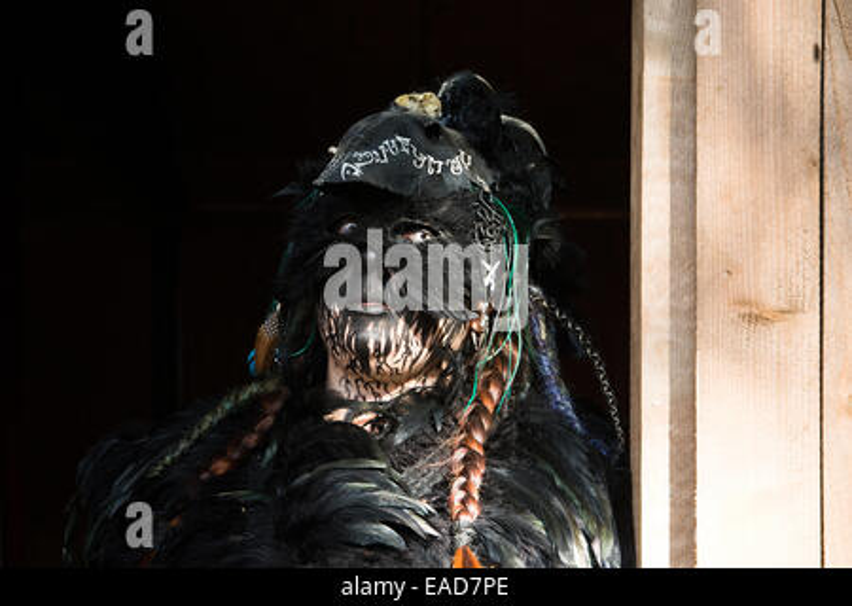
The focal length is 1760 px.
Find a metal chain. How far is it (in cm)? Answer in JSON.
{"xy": [595, 366], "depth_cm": 152.7}
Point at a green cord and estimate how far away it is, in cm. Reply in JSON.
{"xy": [510, 332], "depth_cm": 151.6}
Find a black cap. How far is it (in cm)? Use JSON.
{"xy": [408, 158], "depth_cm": 147.2}
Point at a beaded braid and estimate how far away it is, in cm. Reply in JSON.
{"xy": [474, 455], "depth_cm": 145.0}
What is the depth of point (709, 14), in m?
1.28
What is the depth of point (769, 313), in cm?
126.4
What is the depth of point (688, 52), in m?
1.30
